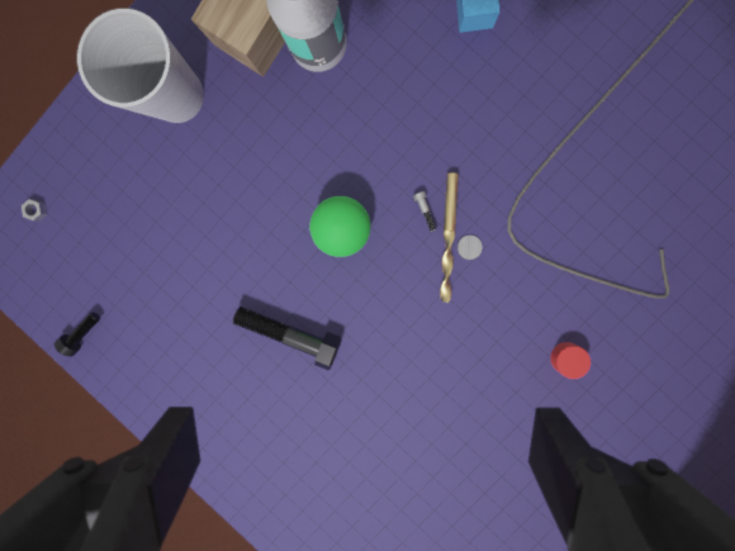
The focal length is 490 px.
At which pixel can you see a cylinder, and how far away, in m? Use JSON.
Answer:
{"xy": [570, 360], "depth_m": 0.459}

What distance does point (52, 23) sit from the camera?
128.9 centimetres

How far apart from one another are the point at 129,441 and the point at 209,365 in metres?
1.04

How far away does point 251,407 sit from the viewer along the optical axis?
501 mm

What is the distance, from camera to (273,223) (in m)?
0.49

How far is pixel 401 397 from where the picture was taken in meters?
0.49

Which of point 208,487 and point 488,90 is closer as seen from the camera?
point 488,90

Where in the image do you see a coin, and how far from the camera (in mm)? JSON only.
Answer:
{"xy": [469, 247], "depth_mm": 477}

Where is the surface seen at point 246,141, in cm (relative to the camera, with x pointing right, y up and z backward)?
(-12.2, 13.5, -48.6)

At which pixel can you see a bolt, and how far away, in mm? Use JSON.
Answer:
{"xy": [290, 336], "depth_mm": 469}

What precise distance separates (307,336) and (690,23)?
464 millimetres

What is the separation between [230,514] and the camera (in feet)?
1.67

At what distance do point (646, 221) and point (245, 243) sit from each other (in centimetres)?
39.2

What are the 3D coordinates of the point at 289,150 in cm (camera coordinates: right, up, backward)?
(-7.8, 12.6, -48.4)

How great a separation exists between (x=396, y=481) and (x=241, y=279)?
0.852 ft

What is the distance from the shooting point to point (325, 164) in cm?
48.3

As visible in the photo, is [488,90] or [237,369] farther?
[237,369]

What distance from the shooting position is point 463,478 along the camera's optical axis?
19.36 inches

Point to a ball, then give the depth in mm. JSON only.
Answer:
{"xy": [340, 226], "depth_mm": 428}

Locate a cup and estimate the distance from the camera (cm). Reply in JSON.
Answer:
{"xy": [137, 66], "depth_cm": 45.4}

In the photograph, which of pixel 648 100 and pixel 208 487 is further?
pixel 208 487

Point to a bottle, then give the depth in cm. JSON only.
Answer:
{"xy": [307, 15], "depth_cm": 37.9}

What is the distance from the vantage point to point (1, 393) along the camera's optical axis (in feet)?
4.45
